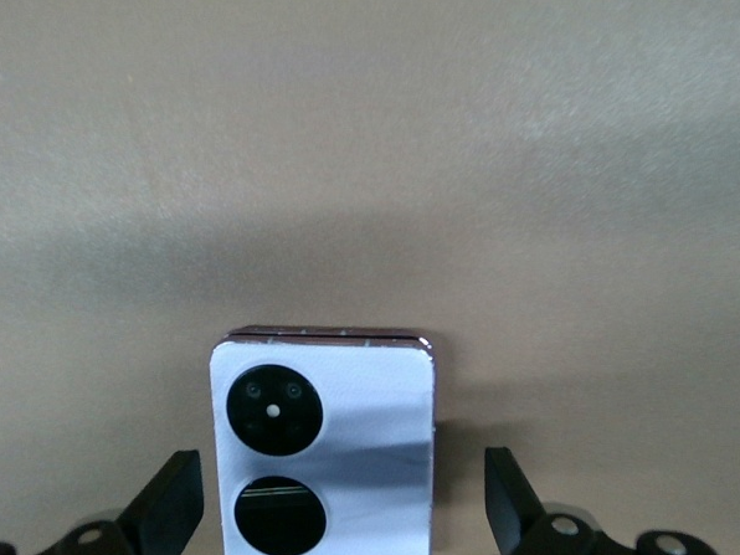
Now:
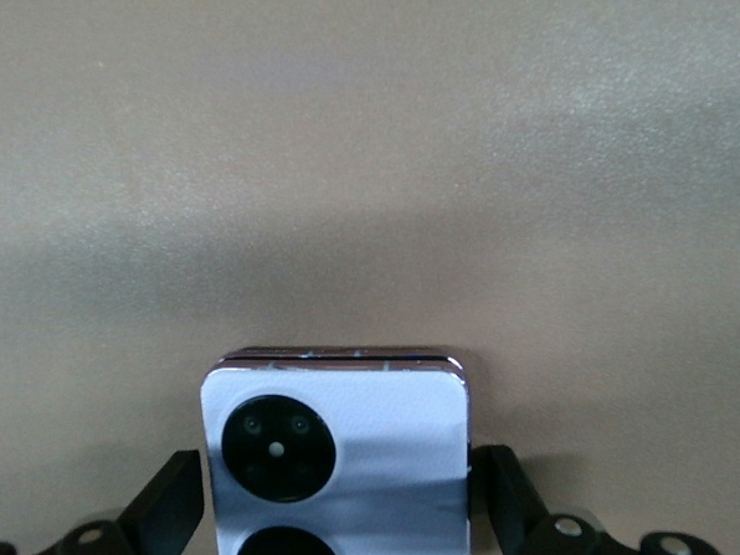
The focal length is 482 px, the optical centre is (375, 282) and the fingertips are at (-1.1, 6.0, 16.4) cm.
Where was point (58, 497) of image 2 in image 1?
[66, 462]
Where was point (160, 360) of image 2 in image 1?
[172, 335]
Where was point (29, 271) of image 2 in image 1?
[58, 254]
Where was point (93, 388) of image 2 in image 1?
[112, 358]
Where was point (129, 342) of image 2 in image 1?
[145, 318]
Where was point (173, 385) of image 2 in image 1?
[183, 356]
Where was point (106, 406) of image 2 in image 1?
[122, 374]
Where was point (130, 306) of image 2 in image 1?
[147, 287]
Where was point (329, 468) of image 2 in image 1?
[317, 427]
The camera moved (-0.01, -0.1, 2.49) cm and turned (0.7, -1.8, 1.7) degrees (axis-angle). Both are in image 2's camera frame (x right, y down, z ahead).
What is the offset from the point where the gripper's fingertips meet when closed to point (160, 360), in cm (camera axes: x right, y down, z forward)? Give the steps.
In image 1: (172, 335)
Lens distortion: small
Corrected for the turn = (172, 335) rotated by (-0.7, 1.8, -1.7) degrees = (191, 346)
Disparity in x = 191 - 160 = 31 px
Pixels from centre = 191 - 375 = -184 px
Depth = (focal length * move right - pixels from centre * move ahead) / disparity = (482 * (-0.01) - (-184) * 2.49) / 31 = (-4.82 - (-458.16)) / 31 = 453.34 / 31 = 14.6 cm
Right of the camera = (x - centre x) * depth / focal length = (160 - 375) * 14.6 / 482 = -6.5 cm
Down from the camera = (y - centre y) * depth / focal length = (360 - 282) * 14.6 / 482 = 2.4 cm
Offset = (right, down, depth) - fingertips = (-6.5, 2.4, 14.6) - (-1.1, 6.0, 16.4) = (-5.4, -3.6, -1.8) cm
Between the fingers? no
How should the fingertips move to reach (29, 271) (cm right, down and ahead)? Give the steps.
In image 1: (58, 254)
Lens distortion: small
Corrected for the turn = (58, 254) rotated by (-0.7, 1.8, -1.7) degrees = (79, 269)
Disparity in x = 79 - 29 = 50 px
Pixels from centre = 79 - 375 = -296 px
Depth = (focal length * move right - pixels from centre * move ahead) / disparity = (482 * (-0.01) - (-296) * 2.49) / 50 = (-4.82 - (-737.04)) / 50 = 732.22 / 50 = 14.6 cm
Right of the camera = (x - centre x) * depth / focal length = (29 - 375) * 14.6 / 482 = -10.5 cm
Down from the camera = (y - centre y) * depth / focal length = (271 - 282) * 14.6 / 482 = -0.3 cm
Offset = (right, down, depth) - fingertips = (-10.5, -0.3, 14.6) - (-1.1, 6.0, 16.4) = (-9.4, -6.3, -1.8) cm
Between the fingers? no
